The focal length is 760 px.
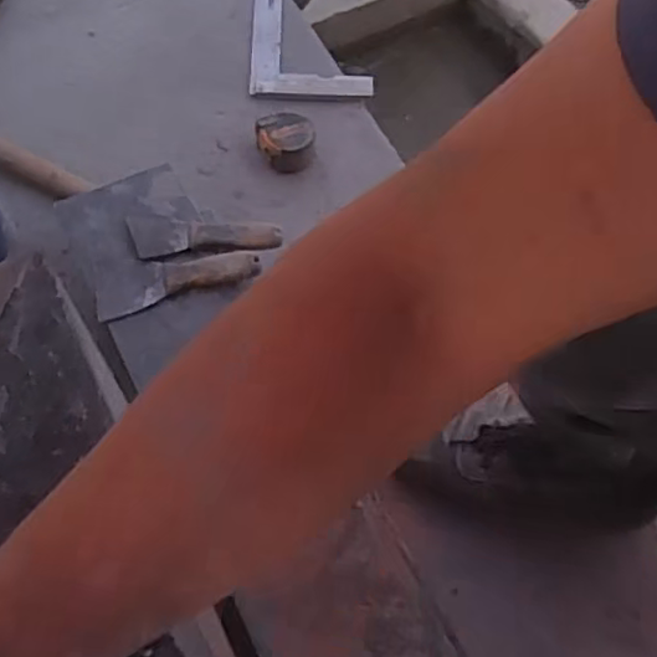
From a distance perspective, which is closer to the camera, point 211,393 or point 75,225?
point 211,393

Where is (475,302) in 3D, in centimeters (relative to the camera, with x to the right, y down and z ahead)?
(4.2, -0.8, 22.9)

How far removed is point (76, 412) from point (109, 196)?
49.7 cm

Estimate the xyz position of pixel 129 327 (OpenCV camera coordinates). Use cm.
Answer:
(-21.1, -0.1, 79.6)

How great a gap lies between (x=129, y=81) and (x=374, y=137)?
14.03 inches

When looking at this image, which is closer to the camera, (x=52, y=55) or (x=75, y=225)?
(x=75, y=225)

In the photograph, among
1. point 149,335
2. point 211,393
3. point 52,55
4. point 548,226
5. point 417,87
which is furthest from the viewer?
point 417,87

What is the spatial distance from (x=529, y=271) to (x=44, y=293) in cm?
31.9

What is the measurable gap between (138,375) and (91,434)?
0.374 meters

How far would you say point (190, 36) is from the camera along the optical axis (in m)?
1.075

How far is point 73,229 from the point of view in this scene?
33.43 inches

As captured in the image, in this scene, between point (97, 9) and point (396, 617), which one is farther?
point (97, 9)

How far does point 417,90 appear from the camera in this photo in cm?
215.6

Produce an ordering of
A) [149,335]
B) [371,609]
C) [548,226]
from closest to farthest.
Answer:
1. [548,226]
2. [371,609]
3. [149,335]

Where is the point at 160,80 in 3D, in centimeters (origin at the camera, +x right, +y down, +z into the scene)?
(-23.8, -35.4, 104.2)

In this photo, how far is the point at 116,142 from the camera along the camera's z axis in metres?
1.006

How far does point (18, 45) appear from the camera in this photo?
1039 mm

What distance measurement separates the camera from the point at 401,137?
7.047ft

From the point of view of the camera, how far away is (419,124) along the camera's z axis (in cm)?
217.0

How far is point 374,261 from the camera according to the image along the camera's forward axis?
0.229m

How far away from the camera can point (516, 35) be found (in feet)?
6.663

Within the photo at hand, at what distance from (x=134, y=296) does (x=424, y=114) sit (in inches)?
61.44

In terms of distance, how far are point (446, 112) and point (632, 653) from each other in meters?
1.642
